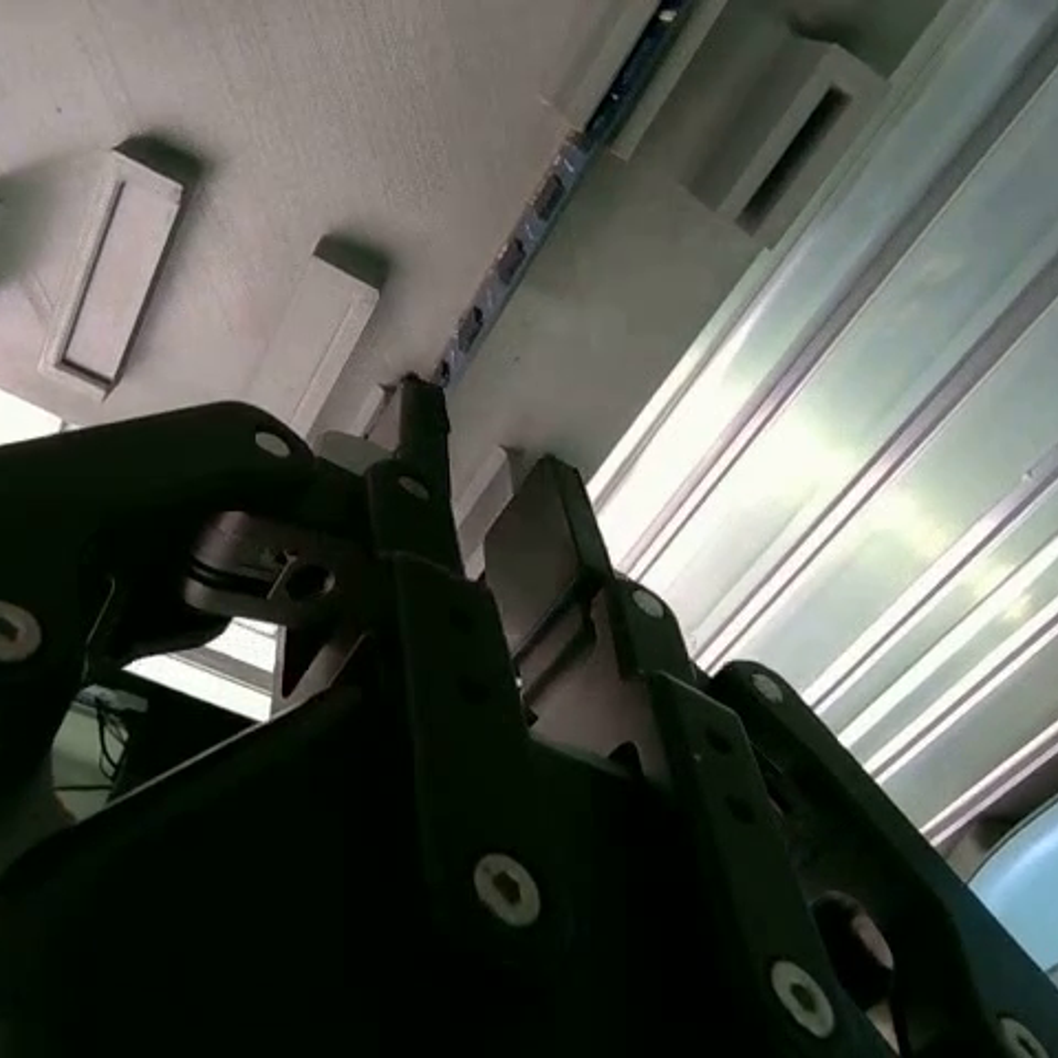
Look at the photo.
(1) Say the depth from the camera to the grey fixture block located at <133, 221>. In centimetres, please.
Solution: 19.0cm.
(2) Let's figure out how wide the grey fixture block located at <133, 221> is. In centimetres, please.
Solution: 1.8cm.
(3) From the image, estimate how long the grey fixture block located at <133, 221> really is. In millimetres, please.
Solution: 60mm.
